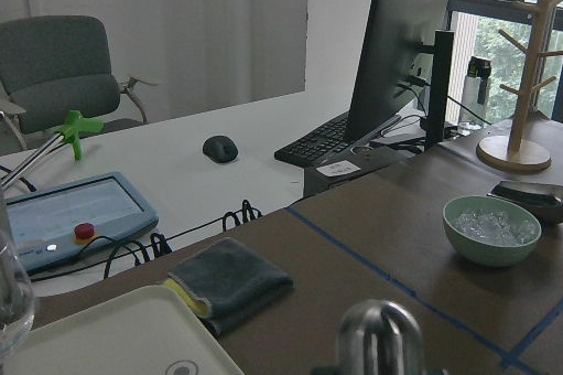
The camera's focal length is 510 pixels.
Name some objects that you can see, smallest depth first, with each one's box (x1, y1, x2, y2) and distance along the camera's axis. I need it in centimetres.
- gray towel: [169, 238, 293, 336]; 62.6 cm
- green bowl: [443, 196, 541, 267]; 74.6 cm
- black computer mouse: [203, 136, 238, 163]; 121.0 cm
- black keyboard: [274, 113, 349, 168]; 134.1 cm
- clear bottle: [458, 56, 491, 131]; 137.8 cm

